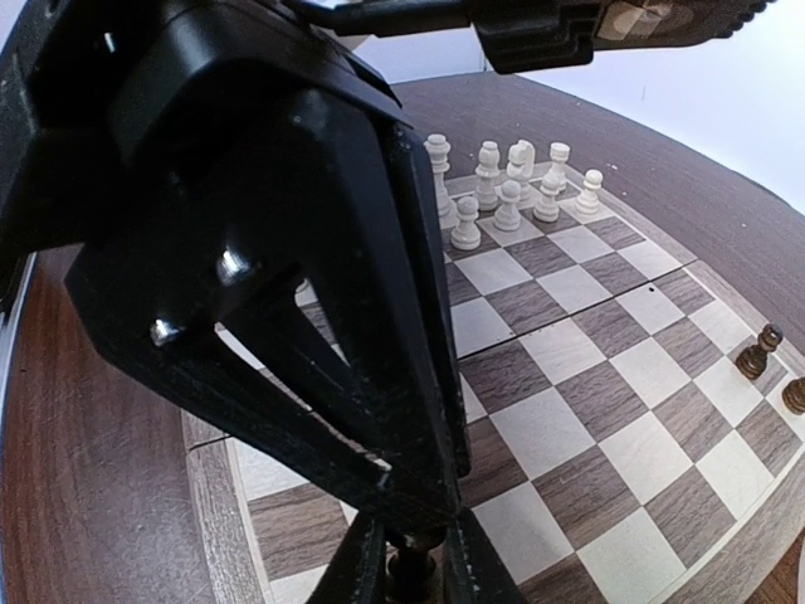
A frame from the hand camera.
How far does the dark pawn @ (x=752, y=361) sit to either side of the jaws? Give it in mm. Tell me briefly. Probably 159 millimetres to the right.
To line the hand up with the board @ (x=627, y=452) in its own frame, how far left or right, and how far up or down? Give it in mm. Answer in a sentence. The gripper should go 79 millimetres to the right and 21 millimetres down.
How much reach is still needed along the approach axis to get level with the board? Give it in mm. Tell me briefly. Something like 41 millimetres.
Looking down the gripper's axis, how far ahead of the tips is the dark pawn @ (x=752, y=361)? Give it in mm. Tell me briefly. 67 millimetres more.
